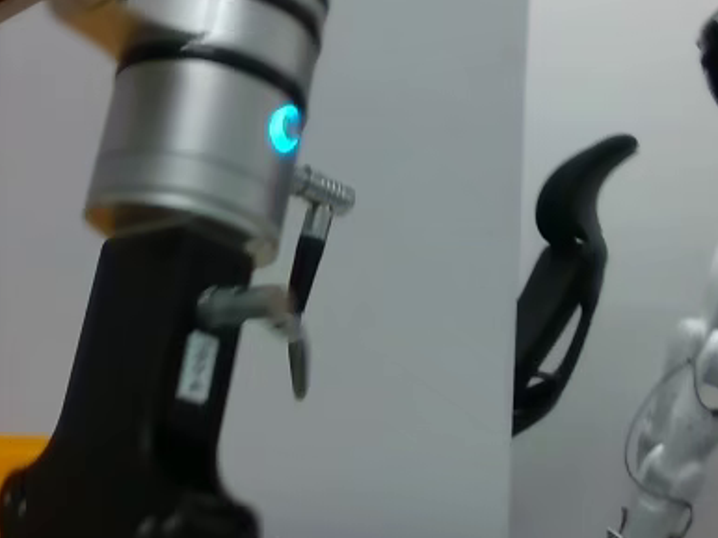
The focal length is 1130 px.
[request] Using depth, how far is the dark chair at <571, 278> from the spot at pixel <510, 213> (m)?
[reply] 1.26
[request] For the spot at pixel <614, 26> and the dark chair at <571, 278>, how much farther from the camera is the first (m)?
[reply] 0.45
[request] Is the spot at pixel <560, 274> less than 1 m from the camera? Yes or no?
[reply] no
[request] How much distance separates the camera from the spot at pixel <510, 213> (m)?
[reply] 0.87
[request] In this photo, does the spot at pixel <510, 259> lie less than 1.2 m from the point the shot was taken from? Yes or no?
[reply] yes
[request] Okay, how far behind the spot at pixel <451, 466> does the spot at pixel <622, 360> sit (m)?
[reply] 1.72
